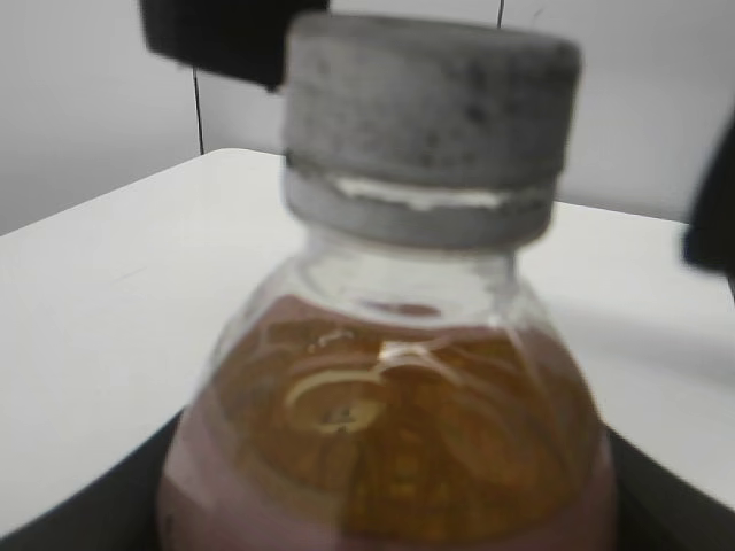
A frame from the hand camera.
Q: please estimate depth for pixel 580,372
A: Pixel 580,372 sits about 356 mm away.
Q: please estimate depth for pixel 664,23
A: Pixel 664,23 sits about 533 mm away.
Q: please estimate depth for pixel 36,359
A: Pixel 36,359 sits about 347 mm away.
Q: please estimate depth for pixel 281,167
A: Pixel 281,167 sits about 689 mm away.
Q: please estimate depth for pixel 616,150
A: Pixel 616,150 sits about 596 mm away.
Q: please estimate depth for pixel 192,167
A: Pixel 192,167 sits about 677 mm away.
